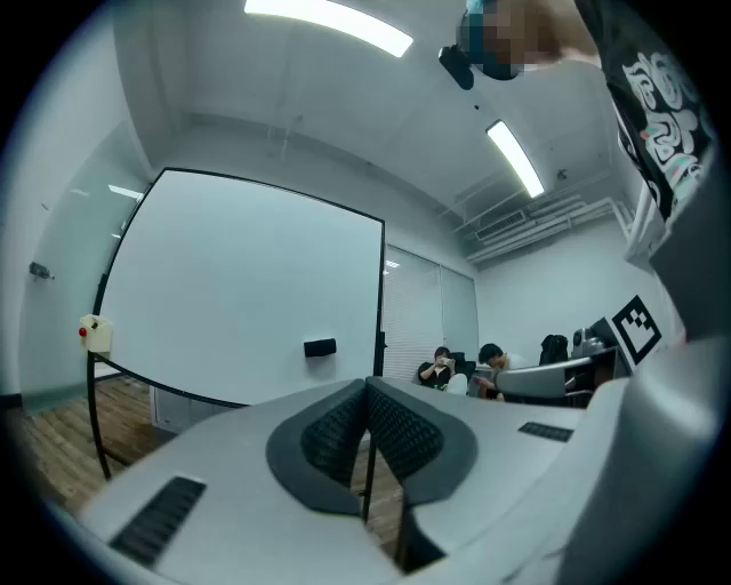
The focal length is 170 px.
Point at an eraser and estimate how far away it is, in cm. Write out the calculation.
Location: (321, 346)
Opposite edges: (304, 350), (336, 346)
Span in the image = √((336 - 304)² + (350 - 346)²) = 32 px
Physical span ≈ 10.7 cm
Depth = focal length × physical span / span in the image = 170 × 10.7 / 32 = 56.8 cm
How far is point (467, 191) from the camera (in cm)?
247.7
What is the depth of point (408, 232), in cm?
262.4
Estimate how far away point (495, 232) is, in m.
2.657
